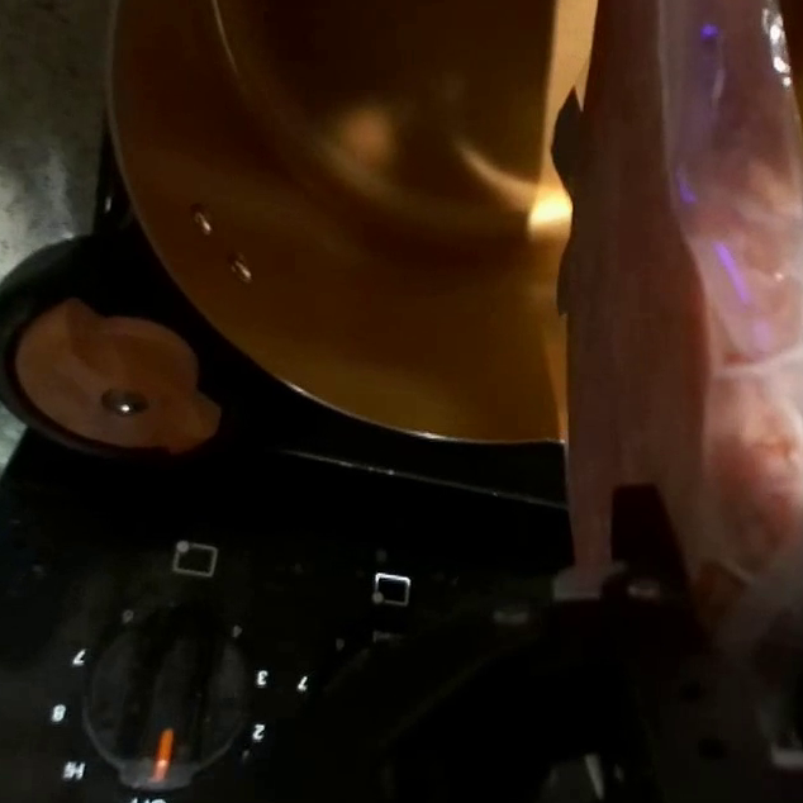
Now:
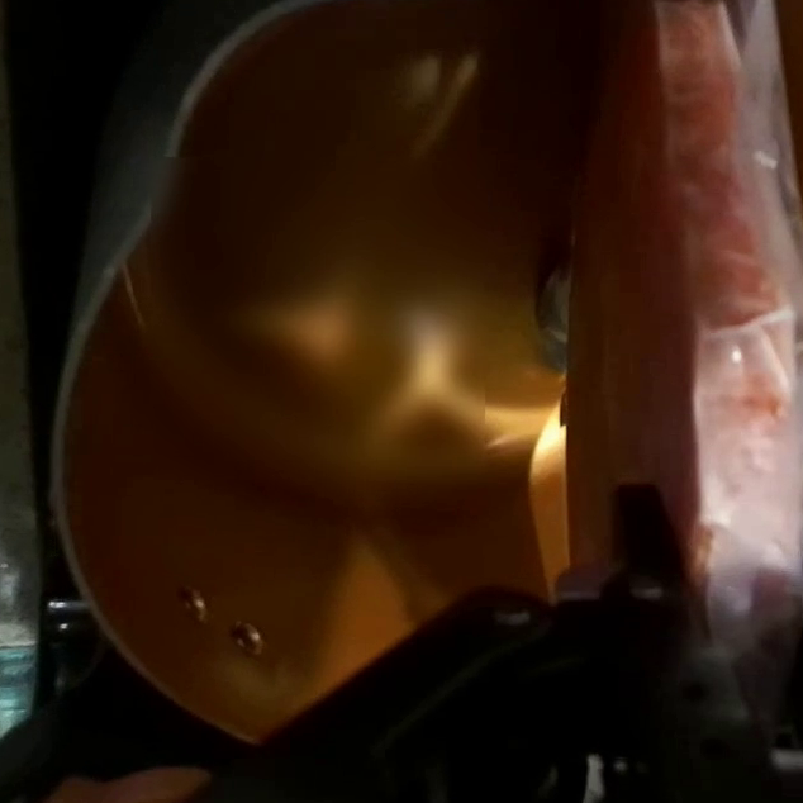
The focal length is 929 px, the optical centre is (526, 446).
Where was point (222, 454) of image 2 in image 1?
[257, 134]
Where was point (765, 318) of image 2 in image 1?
moved
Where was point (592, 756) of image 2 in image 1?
on the gripper
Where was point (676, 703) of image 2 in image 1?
on the gripper
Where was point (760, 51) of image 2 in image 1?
out of view
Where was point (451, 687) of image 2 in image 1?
on the gripper
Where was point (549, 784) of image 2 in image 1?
on the gripper
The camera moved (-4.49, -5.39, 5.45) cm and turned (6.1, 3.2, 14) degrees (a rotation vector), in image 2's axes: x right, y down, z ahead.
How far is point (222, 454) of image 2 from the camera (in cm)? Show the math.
Same point in image 1: (257, 134)
Lens distortion: small
Corrected for the turn = (257, 134) rotated by (-6.1, -3.2, -14) degrees = (152, 314)
Disparity in y = 314 − 454 = -140 px
Pixels from centre = 314 − 446 = -132 px
Depth = (focal length × move down − pixels from centre × move ahead) ÷ disparity = (929 × (-5.39) − (-132) × 5.45) ÷ (-140) = (-5007.31 − (-719.4)) ÷ (-140) = -4287.91 ÷ (-140) = 30.6 cm
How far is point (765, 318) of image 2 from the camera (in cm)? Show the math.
Same point in image 1: it moved, so can't triangulate
Estimated depth ≈ 13.5 cm
